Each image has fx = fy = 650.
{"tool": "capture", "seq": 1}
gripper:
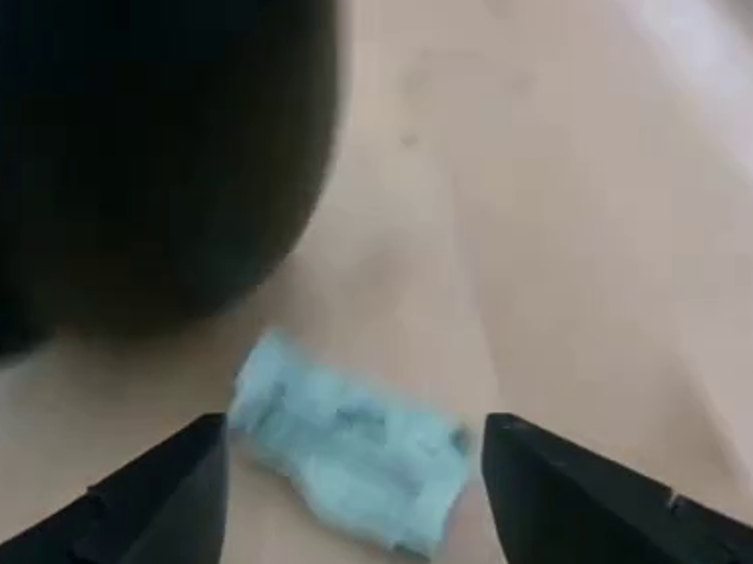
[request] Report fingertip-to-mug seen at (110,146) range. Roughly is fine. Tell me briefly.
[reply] I estimate 0.06 m.
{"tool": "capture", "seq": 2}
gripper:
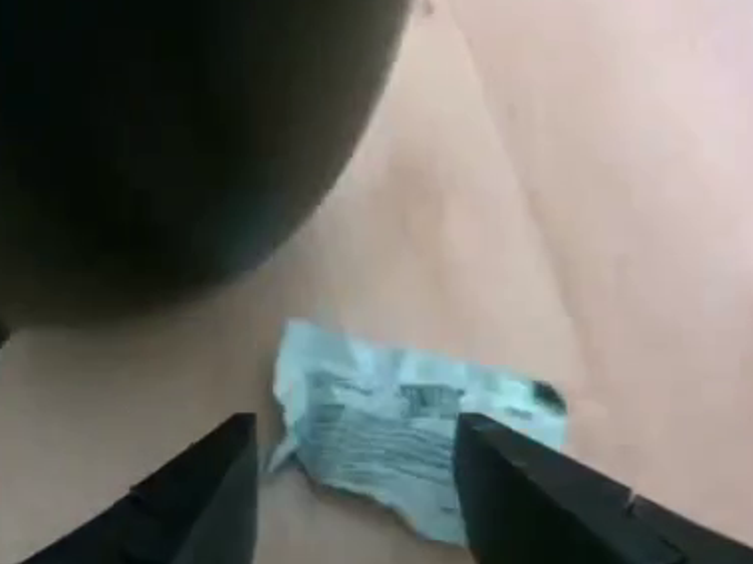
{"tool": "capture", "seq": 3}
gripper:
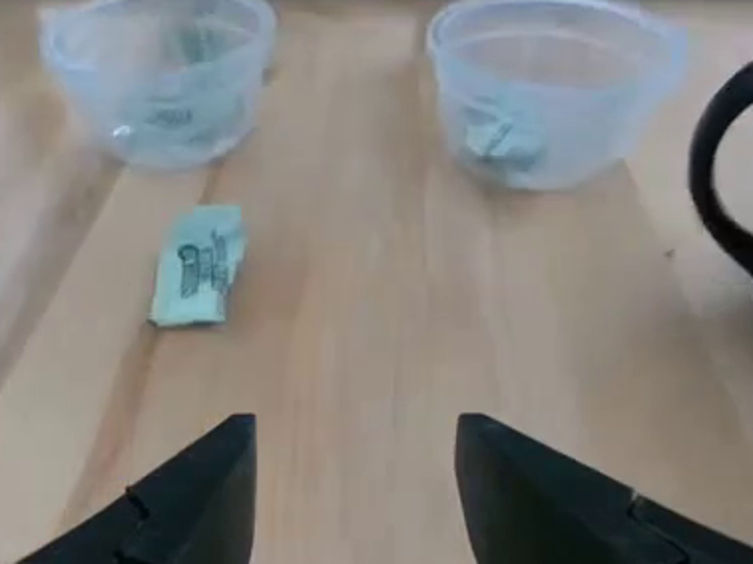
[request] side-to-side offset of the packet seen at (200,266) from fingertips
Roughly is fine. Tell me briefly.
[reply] Roughly 0.05 m left.
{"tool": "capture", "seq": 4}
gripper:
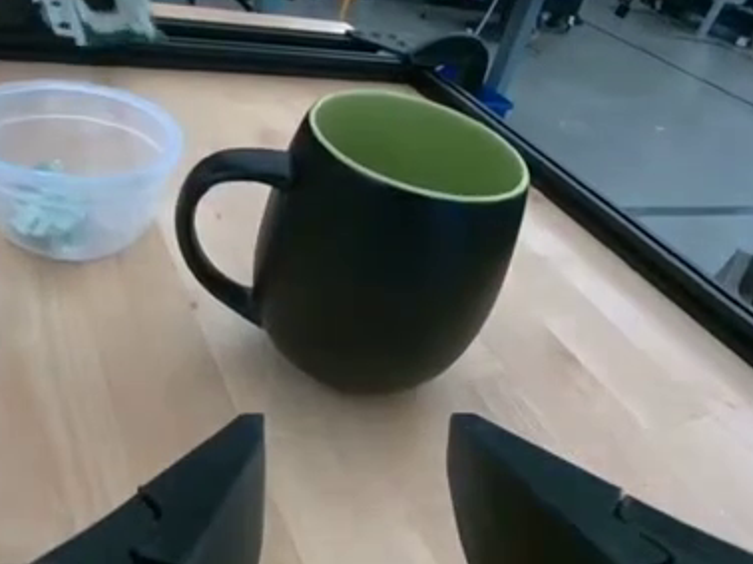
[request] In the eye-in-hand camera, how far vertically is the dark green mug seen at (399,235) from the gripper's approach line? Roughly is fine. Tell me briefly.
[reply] About 0.01 m up.
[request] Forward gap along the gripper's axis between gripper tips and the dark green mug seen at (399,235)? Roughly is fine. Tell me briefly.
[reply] Estimated 0.12 m.
